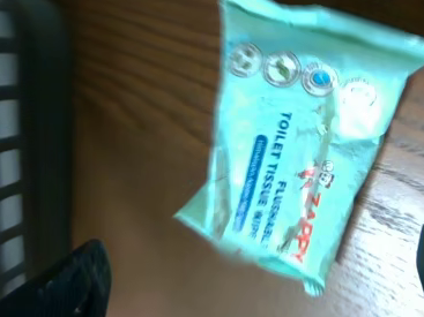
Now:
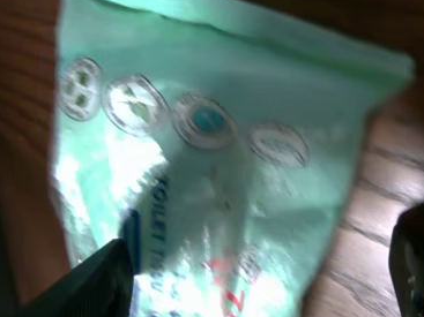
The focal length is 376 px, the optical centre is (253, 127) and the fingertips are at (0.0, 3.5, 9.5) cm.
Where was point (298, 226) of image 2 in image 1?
[358, 148]
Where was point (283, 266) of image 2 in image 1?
[348, 173]
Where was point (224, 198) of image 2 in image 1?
[322, 127]
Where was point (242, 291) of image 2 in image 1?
[319, 193]
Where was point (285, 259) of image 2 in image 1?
[350, 168]
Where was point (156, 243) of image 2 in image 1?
[273, 159]
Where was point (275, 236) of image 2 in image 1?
[344, 155]
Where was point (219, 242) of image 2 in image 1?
[313, 158]
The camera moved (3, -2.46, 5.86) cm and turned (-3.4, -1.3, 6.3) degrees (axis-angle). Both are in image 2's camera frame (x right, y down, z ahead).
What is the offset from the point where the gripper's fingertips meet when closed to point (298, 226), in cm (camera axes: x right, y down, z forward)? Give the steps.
Match in image 1: (358, 148)
Lens distortion: small
Without the rotation = (358, 148) rotated by (3.4, 1.3, -6.3) degrees = (368, 114)
Disparity in y = 114 - 226 = -112 px
Pixels from centre = 114 - 127 = -13 px
Depth = (focal length * move down - pixels from centre * move ahead) / disparity = (376 * (-2.46) - (-13) * 5.86) / (-112) = (-924.96 - (-76.18)) / (-112) = -848.78 / (-112) = 7.6 cm
Right of the camera = (x - centre x) * depth / focal length = (298 - 253) * 7.6 / 376 = 0.9 cm
Down from the camera = (y - centre y) * depth / focal length = (226 - 127) * 7.6 / 376 = 2.0 cm
Offset = (right, down, depth) - fingertips = (0.9, 2.0, 7.6) - (0.0, 3.5, 9.5) = (0.9, -1.5, -1.9) cm
Is that point where the fingertips would close? no
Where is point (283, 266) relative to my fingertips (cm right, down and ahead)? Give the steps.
Match in image 1: (348, 173)
Lens distortion: small
Without the rotation = (348, 173) rotated by (3.4, 1.3, -6.3) degrees = (360, 140)
Disparity in y = 140 - 266 = -126 px
Pixels from centre = 140 - 127 = 13 px
Depth = (focal length * move down - pixels from centre * move ahead) / disparity = (376 * (-2.46) - 13 * 5.86) / (-126) = (-924.96 - 76.18) / (-126) = -1001.14 / (-126) = 7.9 cm
Right of the camera = (x - centre x) * depth / focal length = (283 - 253) * 7.9 / 376 = 0.6 cm
Down from the camera = (y - centre y) * depth / focal length = (266 - 127) * 7.9 / 376 = 2.9 cm
Offset = (right, down, depth) - fingertips = (0.6, 2.9, 7.9) - (0.0, 3.5, 9.5) = (0.6, -0.6, -1.6) cm
Is that point where the fingertips would close? maybe
